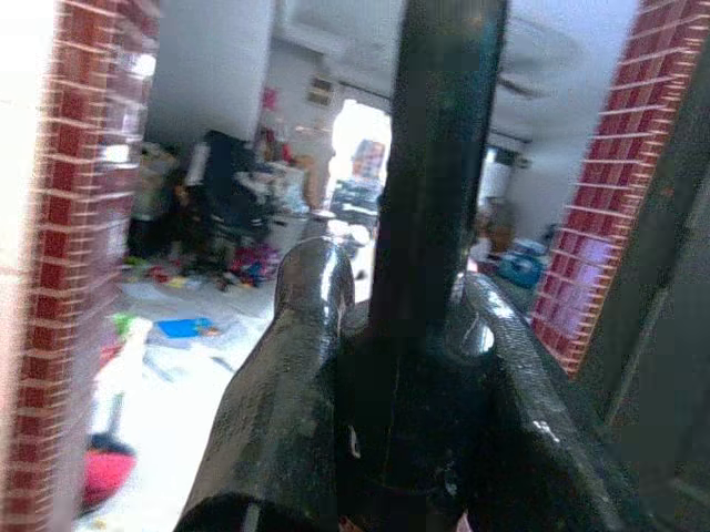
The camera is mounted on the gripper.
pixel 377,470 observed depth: 0.063 m
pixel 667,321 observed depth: 0.789 m
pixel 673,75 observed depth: 0.732 m
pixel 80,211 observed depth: 0.591 m
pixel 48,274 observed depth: 0.604 m
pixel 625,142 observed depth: 0.803 m
